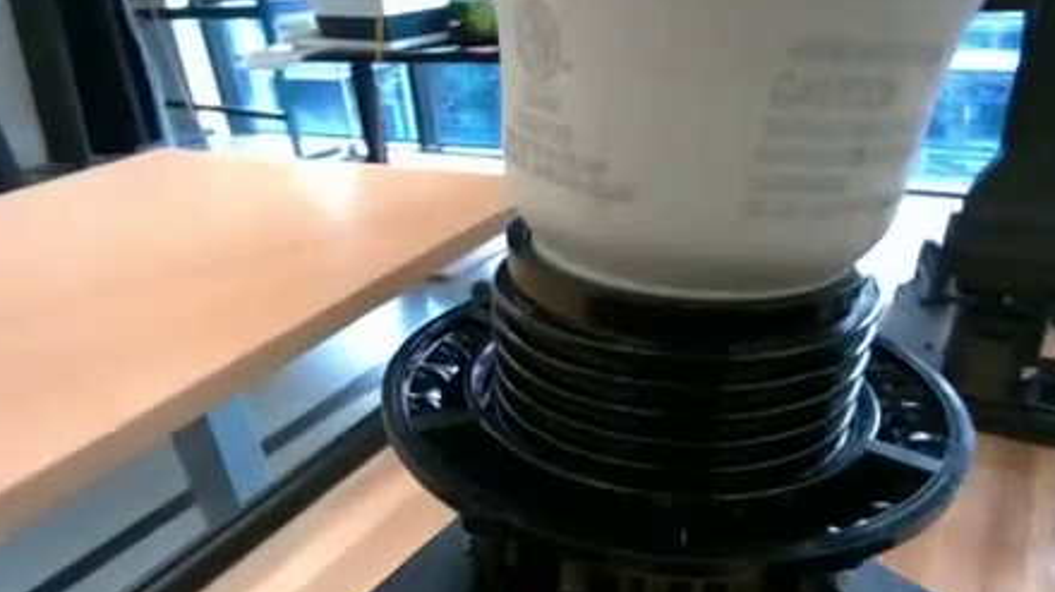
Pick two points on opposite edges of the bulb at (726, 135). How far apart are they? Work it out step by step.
Physical span ≈ 3.5 cm
Edges: (507, 135), (919, 135)
Span in pixels = 919 - 507 = 412 px
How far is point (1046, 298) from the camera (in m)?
0.479
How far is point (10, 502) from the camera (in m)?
0.454
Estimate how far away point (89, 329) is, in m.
0.661
